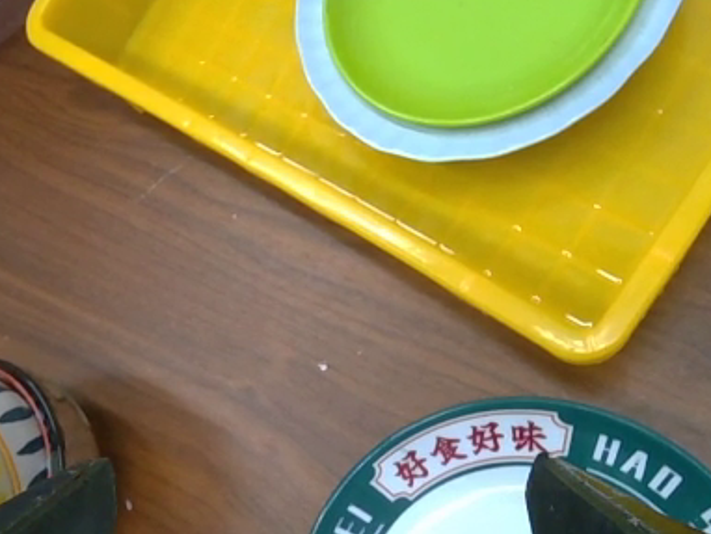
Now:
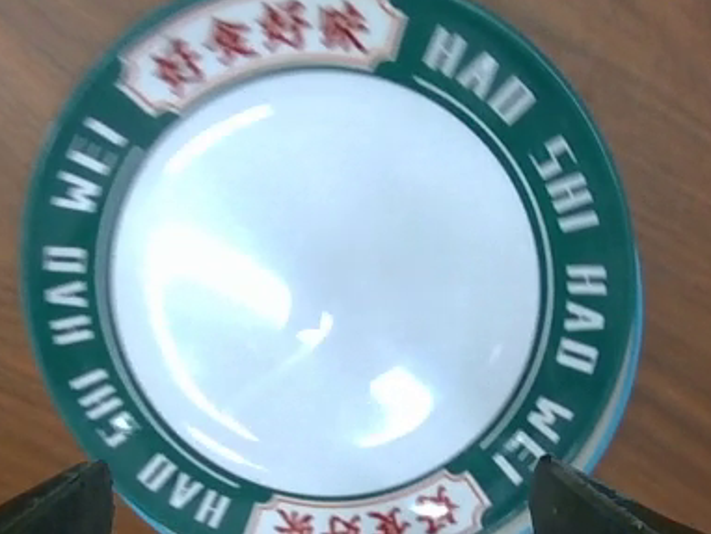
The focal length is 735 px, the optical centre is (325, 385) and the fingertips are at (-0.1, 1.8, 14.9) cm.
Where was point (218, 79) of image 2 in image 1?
[439, 475]
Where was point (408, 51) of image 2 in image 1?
[578, 450]
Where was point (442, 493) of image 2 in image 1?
out of view
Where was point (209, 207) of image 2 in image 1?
out of view
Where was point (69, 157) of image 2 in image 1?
[335, 532]
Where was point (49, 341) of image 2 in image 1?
out of view
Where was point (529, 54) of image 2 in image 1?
[674, 451]
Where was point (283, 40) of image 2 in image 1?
[486, 447]
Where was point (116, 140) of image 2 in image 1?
[366, 519]
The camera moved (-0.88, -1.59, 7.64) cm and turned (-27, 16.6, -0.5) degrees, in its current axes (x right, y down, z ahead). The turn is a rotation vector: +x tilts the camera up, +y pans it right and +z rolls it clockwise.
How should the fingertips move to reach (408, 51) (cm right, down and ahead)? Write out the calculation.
In image 1: (578, 450)
Lens distortion: small
Corrected for the turn = (578, 450) rotated by (27, -16.6, 0.5) degrees = (363, 94)
Shift in x = 363 - 408 = -45 px
Pixels from centre = 363 - 325 = 38 px
Depth = (focal length · move right - pixels from centre · move ahead) / shift = (735 · (-0.88) - 38 · 7.64) / (-45) = (-646.8 - 290.32) / (-45) = -937.12 / (-45) = 20.8 cm
Right of the camera = (x - centre x) · depth / focal length = (408 - 325) · 20.8 / 735 = 2.3 cm
Down from the camera = (y - centre y) · depth / focal length = (51 - 385) · 20.8 / 735 = -9.5 cm
Offset = (right, down, depth) - fingertips = (2.3, -9.5, 20.8) - (-0.1, 1.8, 14.9) = (2.4, -11.3, 5.9) cm
Between the fingers? no
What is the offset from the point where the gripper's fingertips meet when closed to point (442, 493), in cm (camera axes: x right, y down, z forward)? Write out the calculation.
In image 1: out of view, so can't triangulate
Estimated depth ≈ 25.8 cm
Right of the camera = (x - centre x) · depth / focal length = (442 - 325) · 25.8 / 735 = 4.1 cm
Down from the camera = (y - centre y) · depth / focal length = (493 - 385) · 25.8 / 735 = 3.8 cm
Offset = (right, down, depth) - fingertips = (4.1, 3.8, 25.8) - (-0.1, 1.8, 14.9) = (4.2, 2.0, 10.9) cm
Between the fingers? no
